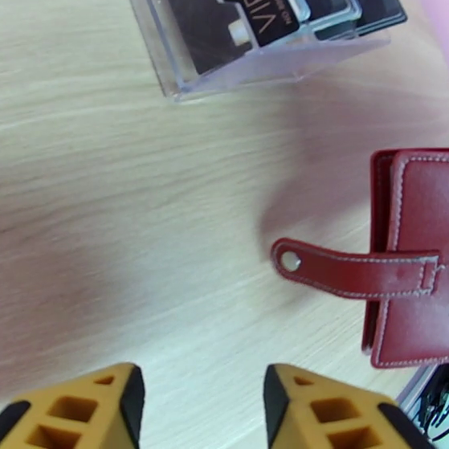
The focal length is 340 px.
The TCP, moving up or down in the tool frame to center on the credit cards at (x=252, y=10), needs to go 10.3 cm up.
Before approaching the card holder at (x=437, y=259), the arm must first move 9.6 cm right and 1.6 cm up.
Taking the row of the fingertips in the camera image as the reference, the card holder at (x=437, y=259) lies above it.
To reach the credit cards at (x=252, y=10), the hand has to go right.
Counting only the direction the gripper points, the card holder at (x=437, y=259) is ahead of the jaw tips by 3.1 cm.
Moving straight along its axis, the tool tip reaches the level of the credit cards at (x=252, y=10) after 8.7 cm.
